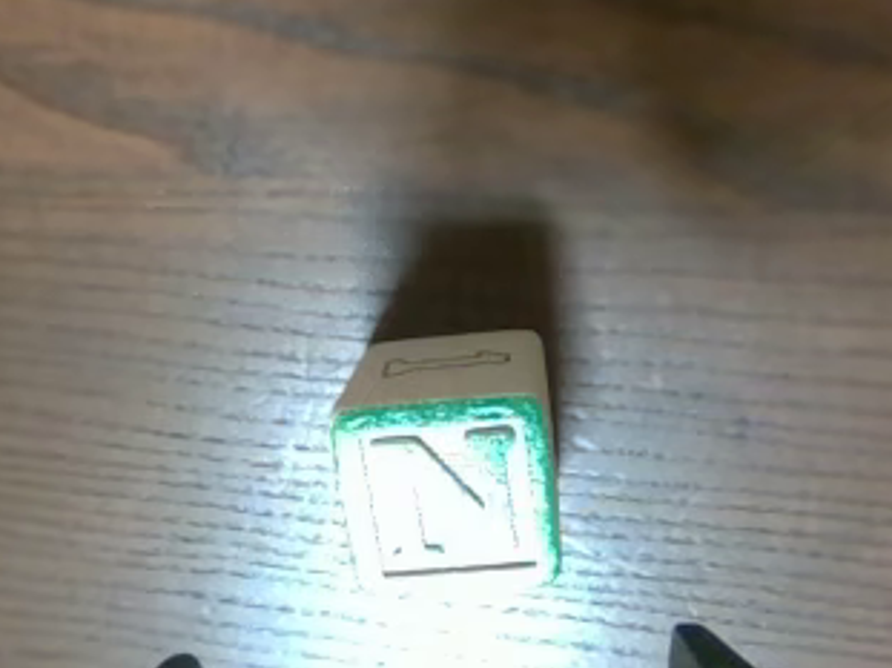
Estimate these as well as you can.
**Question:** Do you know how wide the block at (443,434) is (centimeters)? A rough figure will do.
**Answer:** approx. 3 cm

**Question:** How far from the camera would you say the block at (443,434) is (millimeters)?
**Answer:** approx. 127 mm

